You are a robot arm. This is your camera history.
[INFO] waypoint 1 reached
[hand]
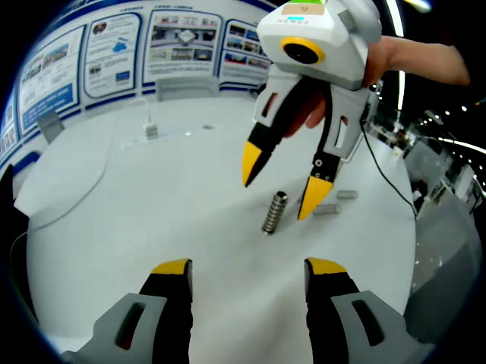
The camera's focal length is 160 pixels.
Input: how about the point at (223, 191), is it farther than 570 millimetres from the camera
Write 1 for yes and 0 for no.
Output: 0
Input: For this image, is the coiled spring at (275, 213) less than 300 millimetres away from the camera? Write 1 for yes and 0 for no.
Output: 1
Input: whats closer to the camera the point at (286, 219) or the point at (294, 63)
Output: The point at (294, 63)
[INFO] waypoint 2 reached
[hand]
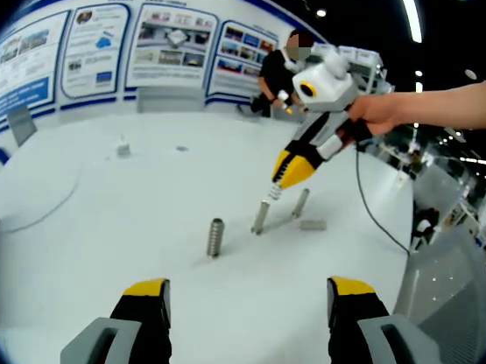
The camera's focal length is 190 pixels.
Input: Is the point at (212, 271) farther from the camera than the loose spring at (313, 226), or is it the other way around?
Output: The loose spring at (313, 226)
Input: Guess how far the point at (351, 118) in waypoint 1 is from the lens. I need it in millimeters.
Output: 95 millimetres
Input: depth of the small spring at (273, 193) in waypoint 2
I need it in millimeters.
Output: 243 millimetres
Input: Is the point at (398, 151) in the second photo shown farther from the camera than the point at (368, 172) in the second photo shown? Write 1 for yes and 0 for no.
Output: 1
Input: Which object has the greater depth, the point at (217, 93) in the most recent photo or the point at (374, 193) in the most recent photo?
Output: The point at (217, 93) in the most recent photo
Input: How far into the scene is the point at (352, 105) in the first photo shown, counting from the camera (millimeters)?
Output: 91 millimetres
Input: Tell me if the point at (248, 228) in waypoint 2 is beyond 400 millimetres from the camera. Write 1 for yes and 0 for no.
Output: 0
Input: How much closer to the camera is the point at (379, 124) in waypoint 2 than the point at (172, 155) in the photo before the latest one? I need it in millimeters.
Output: 75 millimetres
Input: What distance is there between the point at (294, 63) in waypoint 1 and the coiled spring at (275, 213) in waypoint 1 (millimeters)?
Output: 139 millimetres
